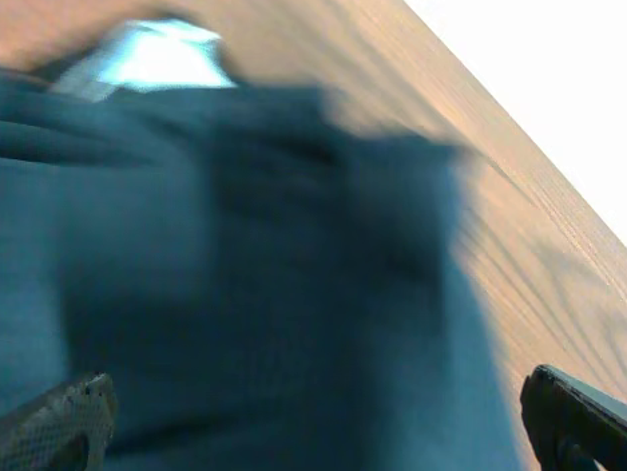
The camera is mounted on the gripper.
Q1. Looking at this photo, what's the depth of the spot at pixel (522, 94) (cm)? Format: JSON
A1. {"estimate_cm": 40.8}

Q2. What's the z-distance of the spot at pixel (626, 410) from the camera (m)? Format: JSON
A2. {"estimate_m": 0.070}

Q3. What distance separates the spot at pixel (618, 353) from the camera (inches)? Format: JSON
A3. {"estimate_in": 15.7}

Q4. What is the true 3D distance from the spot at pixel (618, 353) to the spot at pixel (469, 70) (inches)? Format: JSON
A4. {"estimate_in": 12.0}

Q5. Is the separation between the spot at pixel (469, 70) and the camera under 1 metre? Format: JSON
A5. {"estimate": true}

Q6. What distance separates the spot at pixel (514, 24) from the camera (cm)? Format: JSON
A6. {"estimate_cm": 37.3}

